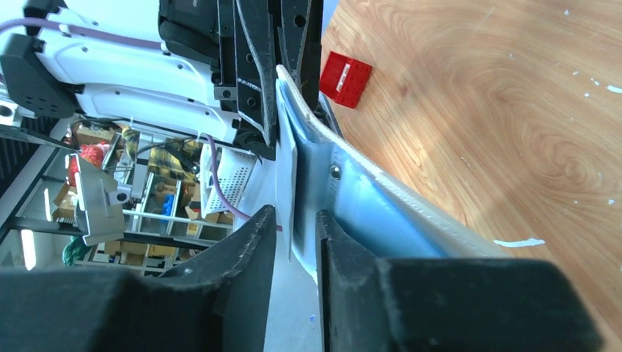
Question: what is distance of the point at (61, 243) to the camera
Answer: 428.8 cm

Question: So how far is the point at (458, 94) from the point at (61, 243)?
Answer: 543.0 cm

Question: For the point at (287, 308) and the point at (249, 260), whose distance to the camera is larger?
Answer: The point at (287, 308)

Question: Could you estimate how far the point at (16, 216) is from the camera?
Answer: 391.4 cm

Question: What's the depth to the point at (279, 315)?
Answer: 53.5 cm

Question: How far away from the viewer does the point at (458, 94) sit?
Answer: 28.6 cm

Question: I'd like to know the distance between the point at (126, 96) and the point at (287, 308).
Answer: 38.9 cm

